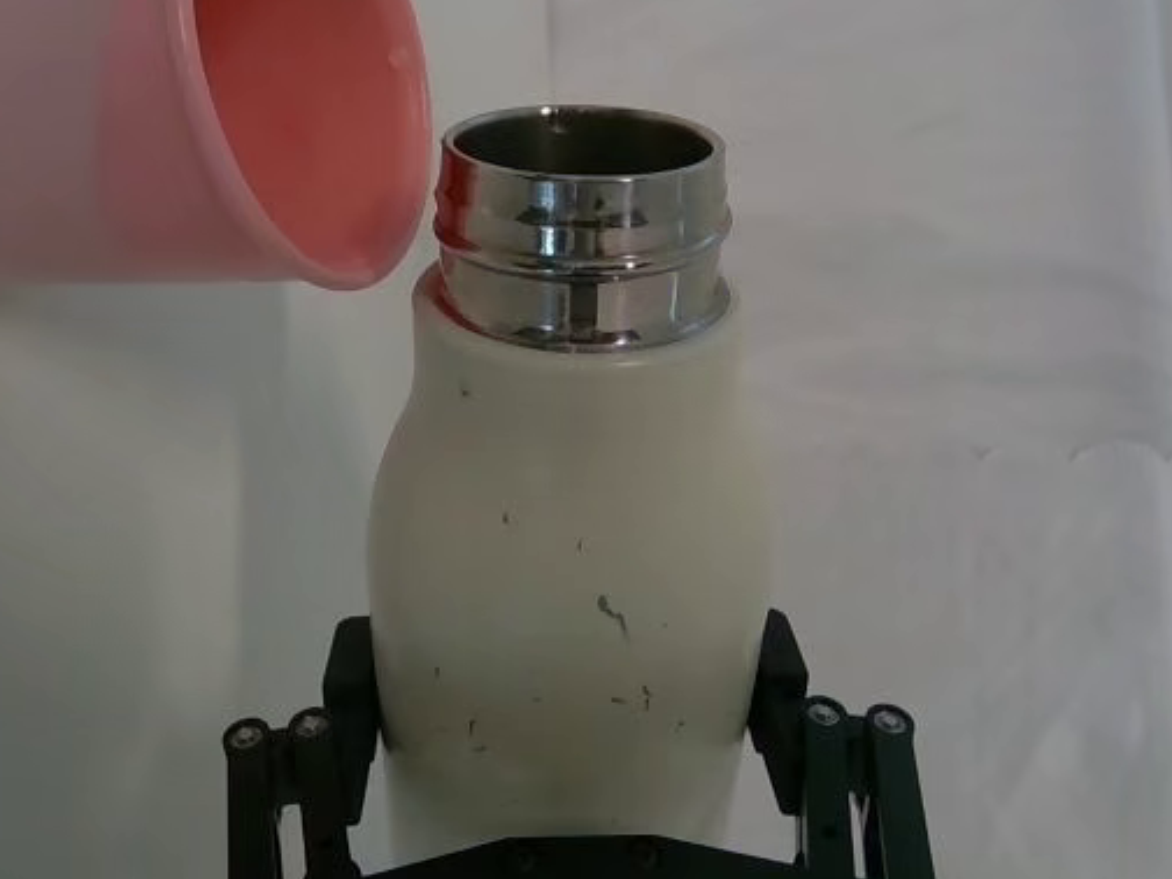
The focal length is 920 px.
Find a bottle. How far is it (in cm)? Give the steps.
Position in the image: (568, 529)
Endpoints: (377, 484), (756, 484)
Size in the image = 756 − 377 = 379 px
Actual size ≈ 5.6 cm
Distance = focal length × actual size ÷ size in the image = 920 × 5.6 ÷ 379 = 13.6 cm
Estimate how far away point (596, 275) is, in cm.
11.6
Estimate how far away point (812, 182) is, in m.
0.472
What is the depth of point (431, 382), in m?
0.128
